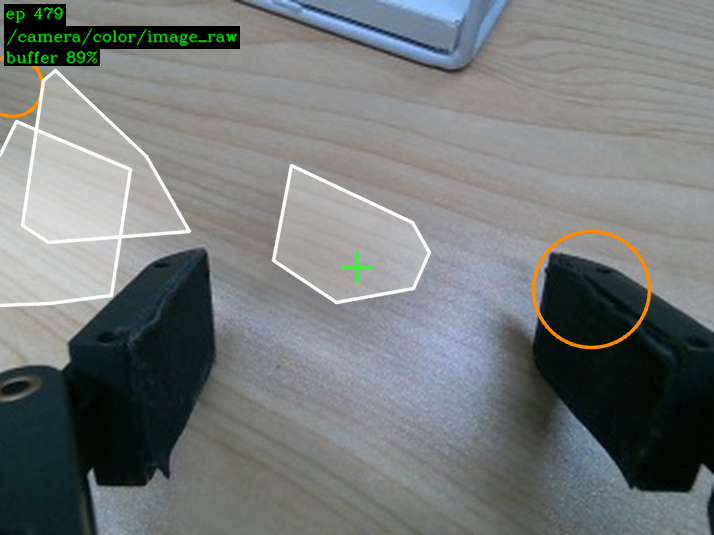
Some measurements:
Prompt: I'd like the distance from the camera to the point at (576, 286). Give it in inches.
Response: I'd say 3.2 inches.

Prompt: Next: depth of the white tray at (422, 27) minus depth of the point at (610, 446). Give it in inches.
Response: 2.5 inches more distance.

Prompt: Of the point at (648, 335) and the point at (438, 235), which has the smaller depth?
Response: Should be the point at (648, 335).

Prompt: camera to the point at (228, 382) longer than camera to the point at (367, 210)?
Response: No.

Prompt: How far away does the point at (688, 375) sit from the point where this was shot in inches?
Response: Estimated at 2.5 inches.

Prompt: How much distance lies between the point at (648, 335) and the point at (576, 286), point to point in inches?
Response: Around 0.6 inches.

